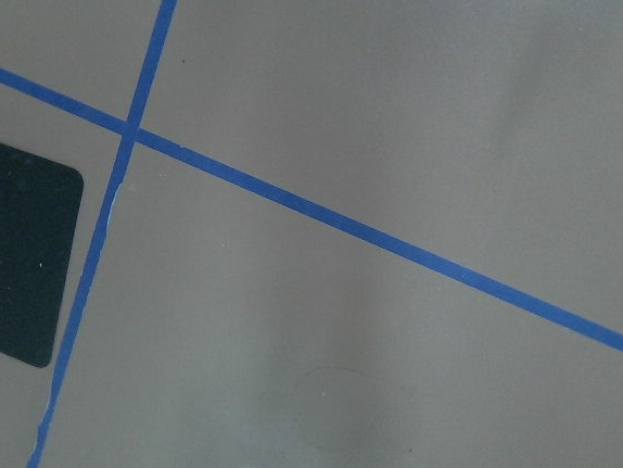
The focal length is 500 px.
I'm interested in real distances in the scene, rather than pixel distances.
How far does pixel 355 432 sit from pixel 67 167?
0.919ft

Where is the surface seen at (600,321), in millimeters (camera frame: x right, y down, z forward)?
(181, 55, 316)

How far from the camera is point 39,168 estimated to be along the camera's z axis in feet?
1.175

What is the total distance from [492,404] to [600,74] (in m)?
0.217

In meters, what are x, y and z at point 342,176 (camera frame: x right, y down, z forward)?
(0.020, -0.037, 0.323)

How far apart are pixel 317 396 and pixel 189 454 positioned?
117 millimetres

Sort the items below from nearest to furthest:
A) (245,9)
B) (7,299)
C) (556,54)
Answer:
(556,54)
(245,9)
(7,299)

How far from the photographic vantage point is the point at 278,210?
0.335 m

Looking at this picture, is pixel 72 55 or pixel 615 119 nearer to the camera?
pixel 615 119

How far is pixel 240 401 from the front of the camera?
373 mm

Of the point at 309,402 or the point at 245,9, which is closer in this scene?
the point at 245,9

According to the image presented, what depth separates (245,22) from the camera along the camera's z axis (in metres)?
0.312

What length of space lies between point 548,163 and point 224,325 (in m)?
0.239

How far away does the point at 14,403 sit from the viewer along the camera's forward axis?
16.13 inches

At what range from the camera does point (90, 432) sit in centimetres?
40.3

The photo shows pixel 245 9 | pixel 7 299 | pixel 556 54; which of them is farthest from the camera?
pixel 7 299

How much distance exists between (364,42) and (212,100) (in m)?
0.104

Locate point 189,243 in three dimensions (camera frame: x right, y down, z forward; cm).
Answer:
(-8.6, 0.7, 35.2)

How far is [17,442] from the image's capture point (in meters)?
0.418

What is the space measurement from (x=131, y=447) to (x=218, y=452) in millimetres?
73

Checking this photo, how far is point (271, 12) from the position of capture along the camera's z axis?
0.308 m

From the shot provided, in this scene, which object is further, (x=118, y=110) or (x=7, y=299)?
(x=7, y=299)

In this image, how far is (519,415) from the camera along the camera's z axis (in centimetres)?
33.8
